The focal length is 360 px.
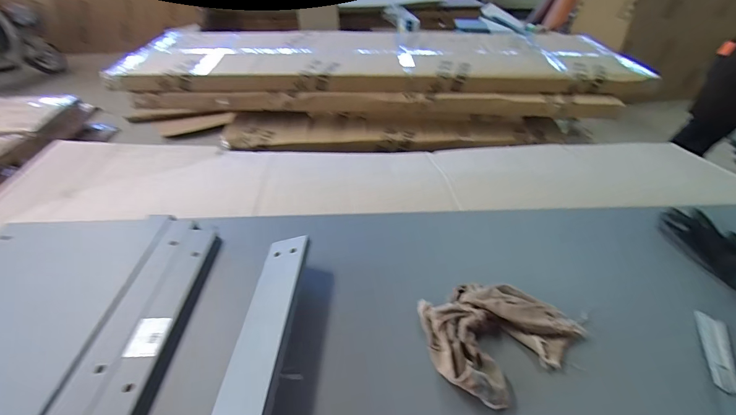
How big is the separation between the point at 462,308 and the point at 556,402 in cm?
16.3

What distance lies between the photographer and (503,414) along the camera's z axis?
0.451 meters

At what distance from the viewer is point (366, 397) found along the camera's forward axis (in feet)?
2.290

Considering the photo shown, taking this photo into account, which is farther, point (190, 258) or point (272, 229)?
point (272, 229)

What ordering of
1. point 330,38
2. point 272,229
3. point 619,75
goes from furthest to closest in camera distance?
point 330,38
point 619,75
point 272,229

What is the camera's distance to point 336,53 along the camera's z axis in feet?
4.534

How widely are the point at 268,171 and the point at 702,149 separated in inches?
102.94

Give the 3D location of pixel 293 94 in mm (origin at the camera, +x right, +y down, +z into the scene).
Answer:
(-267, -405, 1282)

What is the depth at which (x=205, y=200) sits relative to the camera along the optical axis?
801 millimetres

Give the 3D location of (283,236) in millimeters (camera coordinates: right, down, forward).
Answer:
(-176, 60, 746)

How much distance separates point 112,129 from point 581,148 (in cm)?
219.8

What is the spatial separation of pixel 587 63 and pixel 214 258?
4.899ft

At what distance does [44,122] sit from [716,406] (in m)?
2.348

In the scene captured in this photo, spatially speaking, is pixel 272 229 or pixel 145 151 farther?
pixel 145 151

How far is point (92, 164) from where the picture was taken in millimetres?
916

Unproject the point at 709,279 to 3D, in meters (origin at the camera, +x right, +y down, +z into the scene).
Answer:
(0.595, 0.126, 0.624)

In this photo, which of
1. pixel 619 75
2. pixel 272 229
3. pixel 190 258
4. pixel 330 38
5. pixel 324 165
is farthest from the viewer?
pixel 330 38

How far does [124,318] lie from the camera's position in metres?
0.522

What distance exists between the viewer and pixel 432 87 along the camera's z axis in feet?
4.211

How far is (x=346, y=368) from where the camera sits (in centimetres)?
71.4

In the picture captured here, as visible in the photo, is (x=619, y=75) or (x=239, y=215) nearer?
(x=239, y=215)

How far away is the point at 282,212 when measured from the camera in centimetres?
78.7

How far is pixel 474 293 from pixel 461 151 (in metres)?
0.576
